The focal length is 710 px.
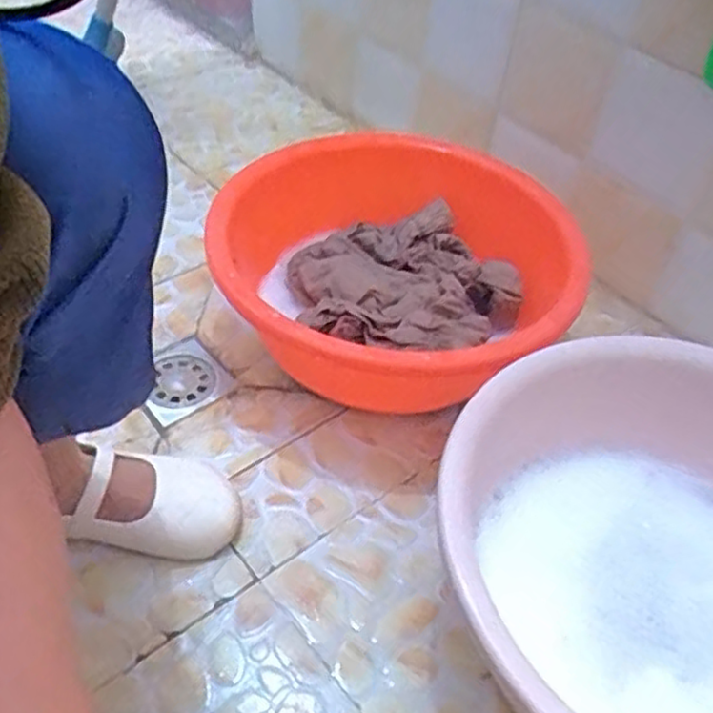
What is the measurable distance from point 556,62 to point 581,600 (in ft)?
2.085

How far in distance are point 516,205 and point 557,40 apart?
0.669 feet

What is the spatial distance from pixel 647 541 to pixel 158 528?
1.417ft

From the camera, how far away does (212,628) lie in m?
0.599

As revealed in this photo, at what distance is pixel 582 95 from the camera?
86.2 centimetres

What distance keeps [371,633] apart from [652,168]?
0.600 meters

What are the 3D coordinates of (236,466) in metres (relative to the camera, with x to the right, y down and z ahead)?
(-0.121, 0.111, 0.718)

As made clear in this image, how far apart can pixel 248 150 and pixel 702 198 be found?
674 millimetres

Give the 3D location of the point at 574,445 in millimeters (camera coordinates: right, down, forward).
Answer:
(213, 87, 695)

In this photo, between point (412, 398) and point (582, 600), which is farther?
point (412, 398)

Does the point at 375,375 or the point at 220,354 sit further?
the point at 220,354

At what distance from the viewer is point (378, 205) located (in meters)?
0.916

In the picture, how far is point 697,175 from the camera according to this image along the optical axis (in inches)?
29.85

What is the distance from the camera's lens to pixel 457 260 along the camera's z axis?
0.876m

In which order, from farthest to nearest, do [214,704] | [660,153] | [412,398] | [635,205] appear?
[635,205] > [660,153] > [412,398] > [214,704]

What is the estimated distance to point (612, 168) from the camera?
0.869m

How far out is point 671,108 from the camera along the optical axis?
728 mm

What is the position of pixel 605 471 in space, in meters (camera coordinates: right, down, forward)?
(0.242, 0.111, 0.689)

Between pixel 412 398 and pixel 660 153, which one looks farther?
pixel 660 153

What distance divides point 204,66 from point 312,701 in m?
1.184

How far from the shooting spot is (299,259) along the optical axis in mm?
881

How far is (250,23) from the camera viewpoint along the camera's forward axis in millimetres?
1353

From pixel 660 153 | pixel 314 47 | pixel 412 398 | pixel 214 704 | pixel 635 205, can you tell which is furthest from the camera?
pixel 314 47
